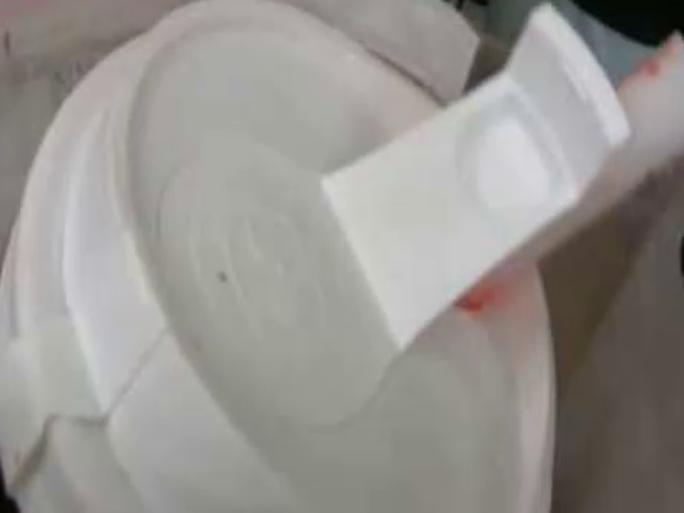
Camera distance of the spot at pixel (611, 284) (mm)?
348 millimeters
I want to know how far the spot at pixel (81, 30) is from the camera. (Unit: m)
0.262 meters
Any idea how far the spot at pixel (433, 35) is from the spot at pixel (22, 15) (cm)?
16.7 centimeters
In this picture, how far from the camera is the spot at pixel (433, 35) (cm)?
31.3 centimeters
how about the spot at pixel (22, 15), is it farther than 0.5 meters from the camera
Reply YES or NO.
NO
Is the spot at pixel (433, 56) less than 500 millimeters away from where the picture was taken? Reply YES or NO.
YES
